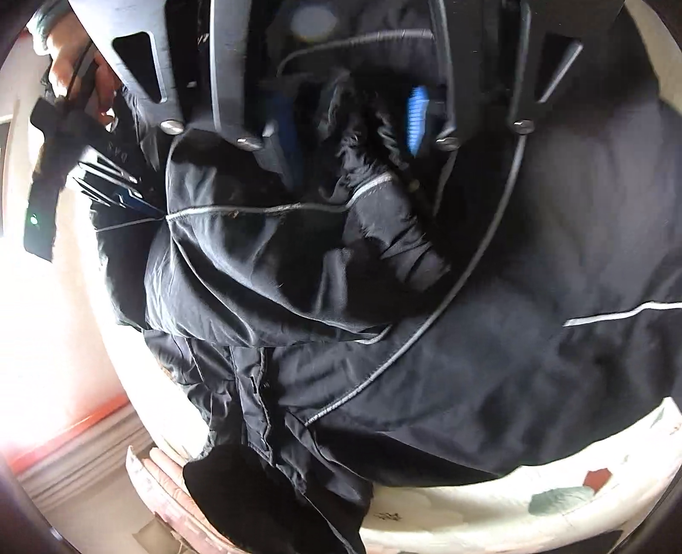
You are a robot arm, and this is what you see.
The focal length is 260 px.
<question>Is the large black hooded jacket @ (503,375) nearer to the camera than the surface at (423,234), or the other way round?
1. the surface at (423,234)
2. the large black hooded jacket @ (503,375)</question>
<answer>1</answer>
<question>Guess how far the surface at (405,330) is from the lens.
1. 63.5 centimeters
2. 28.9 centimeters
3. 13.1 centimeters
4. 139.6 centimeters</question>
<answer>3</answer>
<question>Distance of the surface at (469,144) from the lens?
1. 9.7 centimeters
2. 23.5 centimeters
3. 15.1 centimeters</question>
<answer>1</answer>
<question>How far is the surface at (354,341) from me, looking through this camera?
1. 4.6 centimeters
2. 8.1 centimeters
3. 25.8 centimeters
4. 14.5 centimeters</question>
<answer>4</answer>
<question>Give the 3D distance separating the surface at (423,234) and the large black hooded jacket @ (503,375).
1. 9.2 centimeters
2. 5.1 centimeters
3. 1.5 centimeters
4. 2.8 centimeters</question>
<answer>1</answer>
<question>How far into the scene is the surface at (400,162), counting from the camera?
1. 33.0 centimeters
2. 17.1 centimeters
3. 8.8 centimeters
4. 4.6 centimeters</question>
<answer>3</answer>
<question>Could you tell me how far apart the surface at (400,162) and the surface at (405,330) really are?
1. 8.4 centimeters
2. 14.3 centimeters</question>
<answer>1</answer>
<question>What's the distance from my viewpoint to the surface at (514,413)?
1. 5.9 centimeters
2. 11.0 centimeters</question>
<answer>2</answer>
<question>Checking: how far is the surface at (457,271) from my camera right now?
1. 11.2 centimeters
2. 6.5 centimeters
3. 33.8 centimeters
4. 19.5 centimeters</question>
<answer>1</answer>
